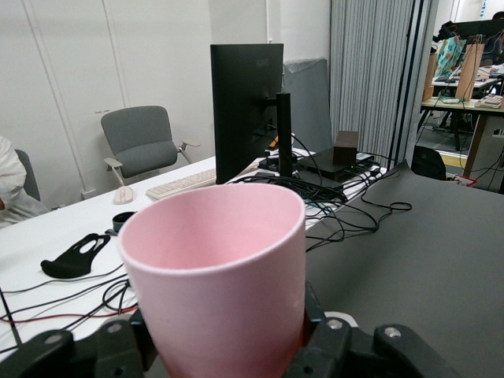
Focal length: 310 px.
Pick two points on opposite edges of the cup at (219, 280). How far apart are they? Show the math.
Physical span ≈ 5.9 cm
Edge pixels: (130, 280), (304, 280)
Span in pixels = 304 − 130 = 174 px
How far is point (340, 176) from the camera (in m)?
1.057
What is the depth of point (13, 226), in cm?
92.3
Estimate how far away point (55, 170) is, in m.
1.916
